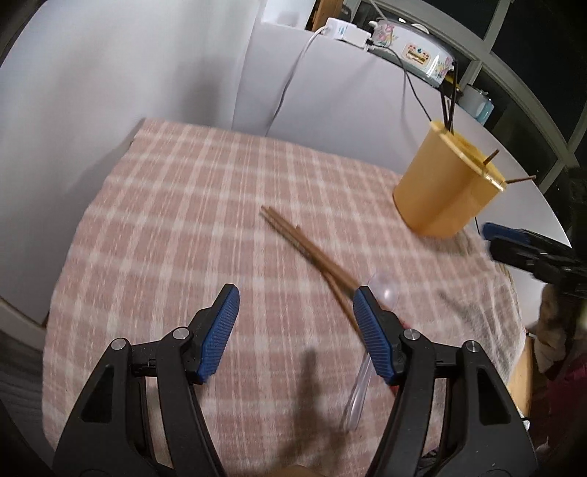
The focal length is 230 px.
what is distance of the pink checked cloth located at x=165, y=219 to the camera
0.187 m
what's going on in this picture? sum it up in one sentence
a gripper with blue-padded fingers is over a checked cloth with some chopsticks and a clear-looking spoon on it, while a container of utensils and another robot gripper are off to the right.
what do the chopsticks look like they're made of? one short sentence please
they look like they're made of wood.
Determine the distance from the pink checked cloth located at x=165, y=219 to point x=331, y=69.
0.420 m
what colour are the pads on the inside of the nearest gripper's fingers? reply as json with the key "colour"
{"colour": "blue"}
